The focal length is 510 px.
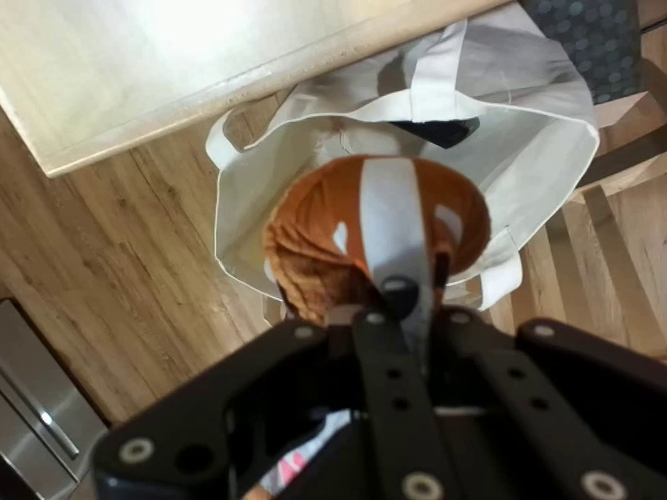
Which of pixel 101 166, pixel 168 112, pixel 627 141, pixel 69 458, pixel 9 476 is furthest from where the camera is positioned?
pixel 69 458

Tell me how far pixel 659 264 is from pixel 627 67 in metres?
0.762

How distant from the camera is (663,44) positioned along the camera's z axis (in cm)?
98.4

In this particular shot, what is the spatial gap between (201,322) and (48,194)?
2.119ft

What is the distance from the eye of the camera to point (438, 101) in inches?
14.40

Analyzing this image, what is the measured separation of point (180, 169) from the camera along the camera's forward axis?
141.3cm

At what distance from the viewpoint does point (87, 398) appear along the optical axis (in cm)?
212.7

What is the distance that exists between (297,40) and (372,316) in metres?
0.316

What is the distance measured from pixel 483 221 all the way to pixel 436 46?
0.259 m

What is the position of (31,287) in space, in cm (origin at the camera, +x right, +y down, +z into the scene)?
(-113.7, 14.2, 184.8)

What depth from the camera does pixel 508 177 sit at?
0.437 m

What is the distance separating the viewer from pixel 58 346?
199.2 cm

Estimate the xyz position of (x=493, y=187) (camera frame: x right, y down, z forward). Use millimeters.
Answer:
(137, -54, 451)

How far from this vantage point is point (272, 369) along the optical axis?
4.17 inches

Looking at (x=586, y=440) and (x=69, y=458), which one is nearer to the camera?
(x=586, y=440)

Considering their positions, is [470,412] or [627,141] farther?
[627,141]

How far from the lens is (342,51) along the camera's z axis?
0.388 metres

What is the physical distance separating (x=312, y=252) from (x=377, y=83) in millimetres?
328

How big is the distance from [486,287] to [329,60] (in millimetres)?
214

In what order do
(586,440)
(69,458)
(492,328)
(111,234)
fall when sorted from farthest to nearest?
(69,458) > (111,234) > (492,328) > (586,440)

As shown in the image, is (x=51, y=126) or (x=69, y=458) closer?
(x=51, y=126)

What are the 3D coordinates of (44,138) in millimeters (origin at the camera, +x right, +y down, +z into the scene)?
(-291, -113, 496)

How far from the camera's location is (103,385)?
2053 mm
